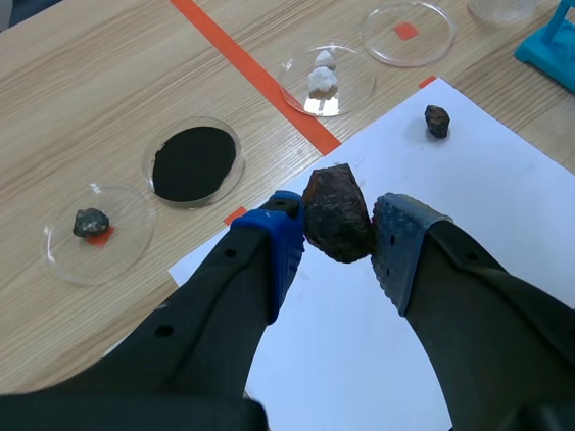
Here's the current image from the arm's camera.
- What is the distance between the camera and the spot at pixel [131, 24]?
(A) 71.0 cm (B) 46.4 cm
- B
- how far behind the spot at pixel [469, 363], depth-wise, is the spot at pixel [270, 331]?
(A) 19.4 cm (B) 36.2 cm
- A
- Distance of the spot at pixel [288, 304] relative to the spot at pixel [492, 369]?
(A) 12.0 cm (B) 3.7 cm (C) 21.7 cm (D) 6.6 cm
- C
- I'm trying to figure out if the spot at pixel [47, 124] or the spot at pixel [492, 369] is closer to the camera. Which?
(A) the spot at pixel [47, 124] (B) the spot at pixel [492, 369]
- B
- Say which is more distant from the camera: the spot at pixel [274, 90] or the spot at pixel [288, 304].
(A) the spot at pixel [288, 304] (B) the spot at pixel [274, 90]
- B
